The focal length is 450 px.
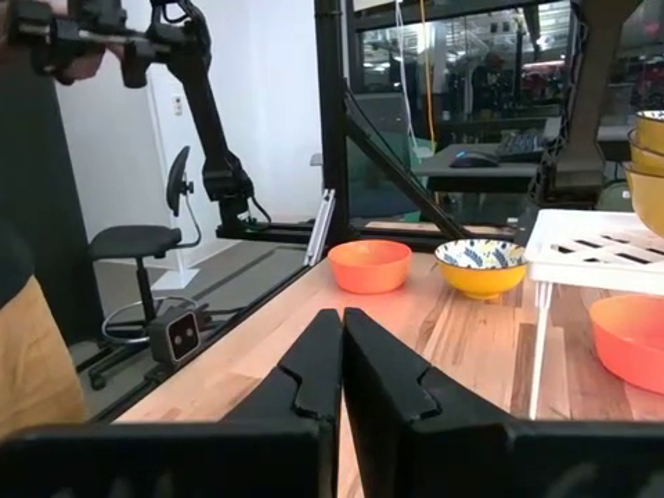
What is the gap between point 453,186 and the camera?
1224mm

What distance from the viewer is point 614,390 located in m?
0.402

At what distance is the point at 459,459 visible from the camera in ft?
0.148

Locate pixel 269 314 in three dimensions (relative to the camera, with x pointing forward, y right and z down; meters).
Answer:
(0.579, -0.082, 0.085)

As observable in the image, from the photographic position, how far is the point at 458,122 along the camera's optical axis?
135.08 inches

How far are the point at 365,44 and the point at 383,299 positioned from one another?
332.1 centimetres

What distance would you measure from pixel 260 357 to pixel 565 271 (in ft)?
1.029

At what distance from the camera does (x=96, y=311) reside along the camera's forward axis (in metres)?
2.153

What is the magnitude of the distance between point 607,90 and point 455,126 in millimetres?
2974

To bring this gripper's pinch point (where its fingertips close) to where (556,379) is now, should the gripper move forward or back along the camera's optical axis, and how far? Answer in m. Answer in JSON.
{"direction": "forward", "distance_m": 0.311}

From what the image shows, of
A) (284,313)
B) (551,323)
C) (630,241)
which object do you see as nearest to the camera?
(630,241)

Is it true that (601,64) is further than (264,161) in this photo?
No

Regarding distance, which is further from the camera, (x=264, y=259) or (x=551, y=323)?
(x=264, y=259)

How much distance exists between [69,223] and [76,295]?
34.8cm

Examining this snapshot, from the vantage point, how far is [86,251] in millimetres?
2049

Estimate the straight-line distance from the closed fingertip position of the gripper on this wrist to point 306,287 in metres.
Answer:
0.558

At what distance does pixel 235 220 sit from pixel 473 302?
0.555 meters

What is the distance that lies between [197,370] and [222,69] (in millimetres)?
3029

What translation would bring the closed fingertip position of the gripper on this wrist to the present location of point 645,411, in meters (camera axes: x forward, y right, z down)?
(0.266, 0.248, 0.112)

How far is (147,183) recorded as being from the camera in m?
2.627

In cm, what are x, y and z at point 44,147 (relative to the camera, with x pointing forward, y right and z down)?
(181.1, -121.5, -43.1)

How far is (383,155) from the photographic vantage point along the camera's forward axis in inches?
31.02

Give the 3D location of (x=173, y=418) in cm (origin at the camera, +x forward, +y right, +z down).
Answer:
(39.1, -14.2, 15.1)

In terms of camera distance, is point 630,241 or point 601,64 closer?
point 630,241

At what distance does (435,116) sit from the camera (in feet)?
11.370

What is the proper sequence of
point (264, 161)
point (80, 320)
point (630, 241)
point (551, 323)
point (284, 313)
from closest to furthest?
1. point (630, 241)
2. point (551, 323)
3. point (284, 313)
4. point (80, 320)
5. point (264, 161)

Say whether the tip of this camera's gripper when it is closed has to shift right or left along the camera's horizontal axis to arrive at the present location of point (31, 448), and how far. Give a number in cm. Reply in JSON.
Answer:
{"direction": "left", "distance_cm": 2.6}
